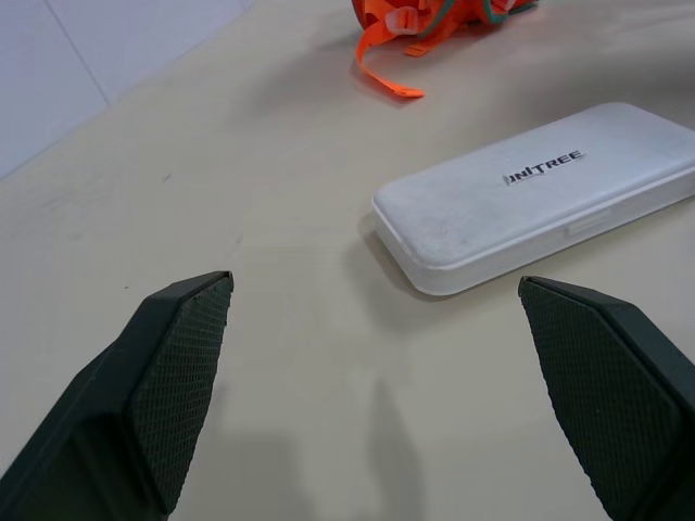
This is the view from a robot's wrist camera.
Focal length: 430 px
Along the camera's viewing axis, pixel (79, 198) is 363 mm out.
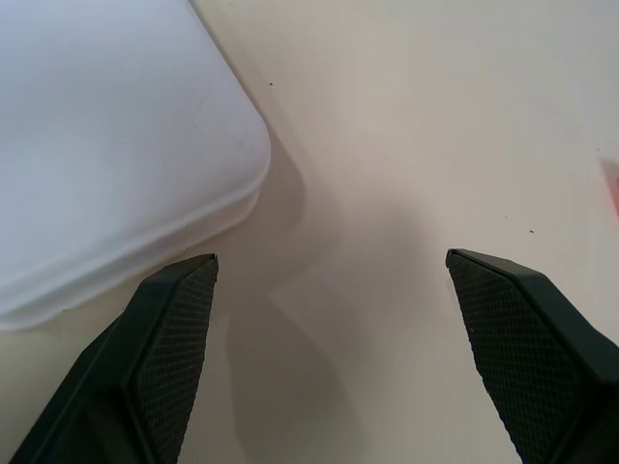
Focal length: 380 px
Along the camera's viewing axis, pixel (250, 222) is 116 mm out.
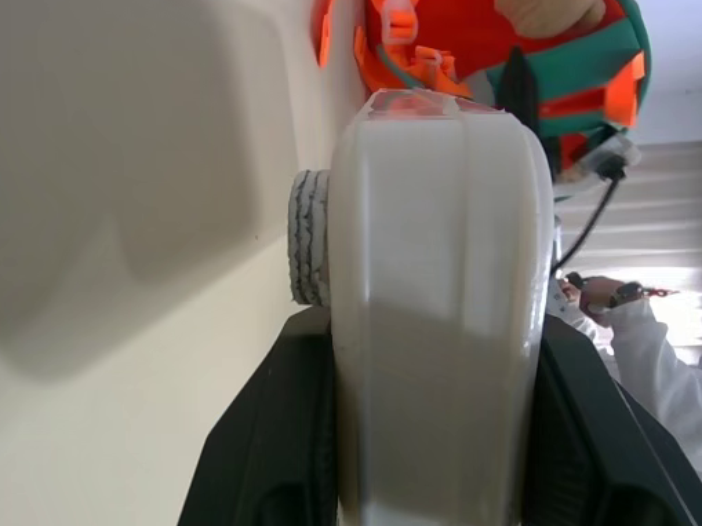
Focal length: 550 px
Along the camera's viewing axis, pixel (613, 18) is 353 mm out.
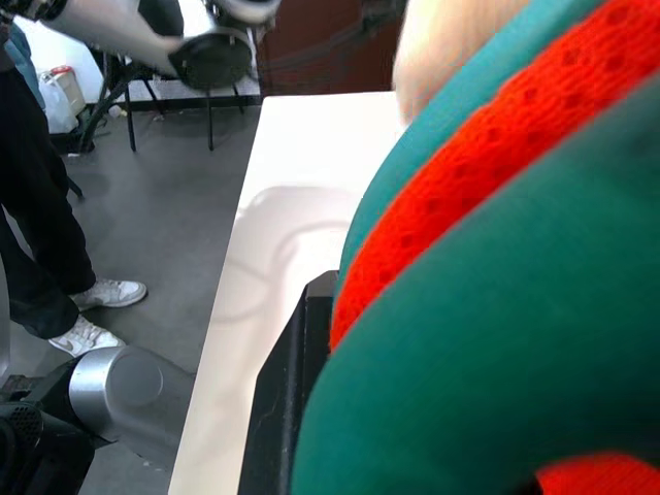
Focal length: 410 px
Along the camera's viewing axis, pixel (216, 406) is 275 mm out.
